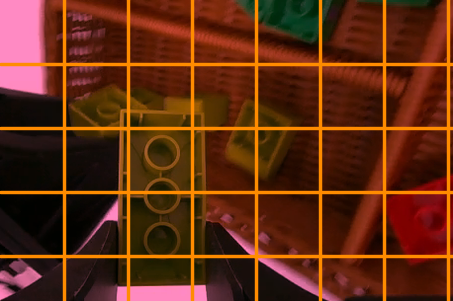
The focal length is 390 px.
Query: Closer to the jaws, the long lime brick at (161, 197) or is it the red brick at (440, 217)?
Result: The long lime brick.
